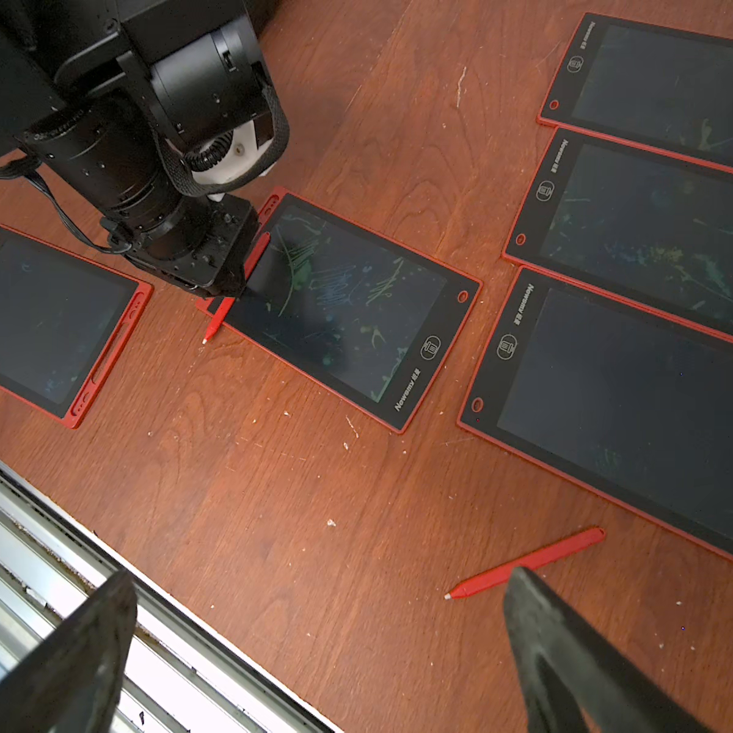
> Tell me the along-axis distance from the gripper's tips to the stylus at (564, 548). In m, please.
0.139 m
> What is the full left/right, up/down, forward/back move of the jaws toward the writing tablet at (703, 242)? In m, please.
0.306 m right, 0.020 m up, 0.282 m forward
> gripper has to go right for the stylus at (564, 548)? (yes/no)
Yes
